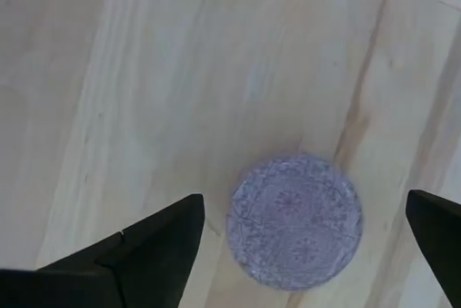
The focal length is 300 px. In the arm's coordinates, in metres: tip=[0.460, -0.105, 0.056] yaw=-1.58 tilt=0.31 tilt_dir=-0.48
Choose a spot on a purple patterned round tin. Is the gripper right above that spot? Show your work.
Purple patterned round tin: pixel (296, 218)
Spot straight below the gripper: (294, 192)
Error right in the image ≈ 0.001 m
Error up in the image ≈ -0.011 m
Image right, in the arm's axes = (cos(yaw), sin(yaw)) = (cos(-1.58), sin(-1.58)) = (-0.009, -1.000)
Image up, in the arm's axes = (-sin(yaw), cos(yaw)) = (1.000, -0.009)
Move = error right · image right + error up · image up = 0.001 · (-0.009, -1.000) + (-0.011) · (1.000, -0.009) = (-0.011, -0.001) m
New position = tip + move = (0.460, -0.105) + (-0.011, -0.001) = (0.449, -0.106) m
Length of the move = √((-0.011)² + (-0.001)²) = 0.011 m
Lined up (within 0.02 m)? 0.011 < 0.02, so yes
